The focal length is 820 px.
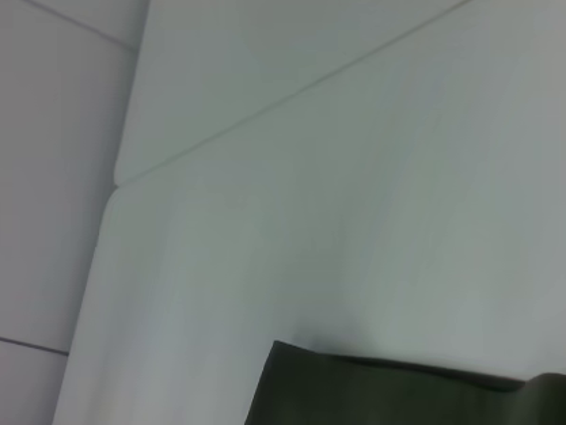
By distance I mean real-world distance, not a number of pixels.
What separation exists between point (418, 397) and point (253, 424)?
155 millimetres

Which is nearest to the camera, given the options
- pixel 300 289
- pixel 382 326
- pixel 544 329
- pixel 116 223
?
pixel 544 329

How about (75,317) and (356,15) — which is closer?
(356,15)

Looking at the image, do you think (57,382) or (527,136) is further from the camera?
(57,382)

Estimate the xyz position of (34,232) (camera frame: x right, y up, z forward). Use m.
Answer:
(-0.289, -0.024, 0.960)

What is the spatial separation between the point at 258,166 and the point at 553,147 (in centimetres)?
30.0

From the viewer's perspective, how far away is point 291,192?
0.608m

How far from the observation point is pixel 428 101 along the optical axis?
503mm

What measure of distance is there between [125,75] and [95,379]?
401mm

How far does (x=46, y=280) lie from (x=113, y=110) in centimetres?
22.7

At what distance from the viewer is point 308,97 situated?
0.630 m

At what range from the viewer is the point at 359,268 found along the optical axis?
509mm

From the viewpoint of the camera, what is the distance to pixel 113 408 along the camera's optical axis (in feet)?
2.550

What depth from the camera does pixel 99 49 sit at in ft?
3.399

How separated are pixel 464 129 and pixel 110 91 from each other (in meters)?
0.658

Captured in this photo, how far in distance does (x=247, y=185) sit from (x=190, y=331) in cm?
13.1

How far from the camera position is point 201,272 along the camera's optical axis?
0.699 metres

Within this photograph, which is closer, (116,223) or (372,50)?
(372,50)

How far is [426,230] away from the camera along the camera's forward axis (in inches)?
18.39

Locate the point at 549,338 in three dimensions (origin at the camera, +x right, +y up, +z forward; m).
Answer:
(0.120, -0.057, 0.372)

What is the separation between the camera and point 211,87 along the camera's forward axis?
80.2cm

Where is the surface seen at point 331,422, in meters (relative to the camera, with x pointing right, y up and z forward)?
(0.028, -0.121, 0.471)

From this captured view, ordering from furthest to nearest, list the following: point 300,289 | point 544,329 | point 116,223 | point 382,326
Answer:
point 116,223, point 300,289, point 382,326, point 544,329
